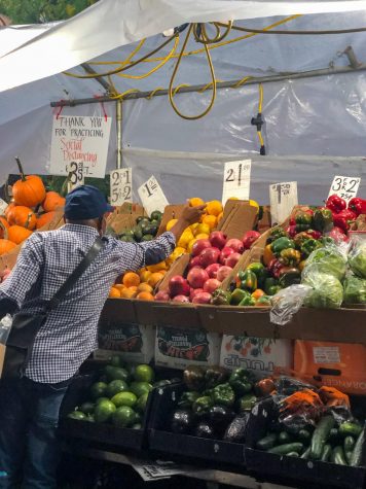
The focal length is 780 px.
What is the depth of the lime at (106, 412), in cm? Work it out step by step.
Edges: (104, 400), (104, 422)
True size ≈ 13.5 cm
Apparent size = 422 − 400 = 22 px
Depth = focal length × true size / apparent size = 780 × 13.5 / 22 = 478.6 cm
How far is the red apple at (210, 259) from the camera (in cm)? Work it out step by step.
Edges: (205, 249), (205, 268)
True size ≈ 13.4 cm
Apparent size = 268 − 249 = 19 px
Depth = focal length × true size / apparent size = 780 × 13.4 / 19 = 550.1 cm
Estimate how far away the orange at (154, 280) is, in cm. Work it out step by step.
Edges: (161, 272), (149, 284)
True size ≈ 11.8 cm
Apparent size = √((161 − 149)² + (284 − 272)²) = 17 px
Depth = focal length × true size / apparent size = 780 × 11.8 / 17 = 541.4 cm
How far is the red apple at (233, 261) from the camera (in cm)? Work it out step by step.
Edges: (237, 252), (227, 266)
True size ≈ 11.1 cm
Apparent size = √((237 − 227)² + (266 − 252)²) = 17 px
Depth = focal length × true size / apparent size = 780 × 11.1 / 17 = 509.3 cm
